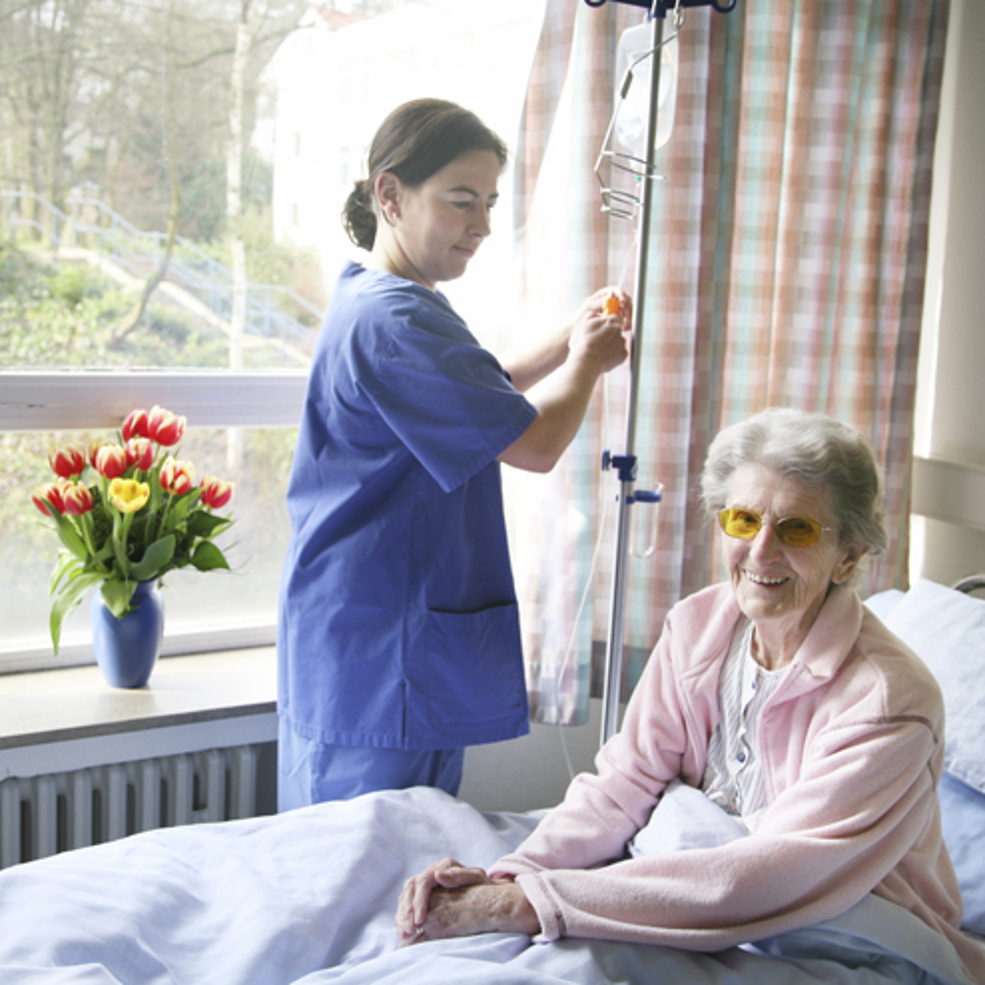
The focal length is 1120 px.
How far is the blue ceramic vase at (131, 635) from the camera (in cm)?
221.7
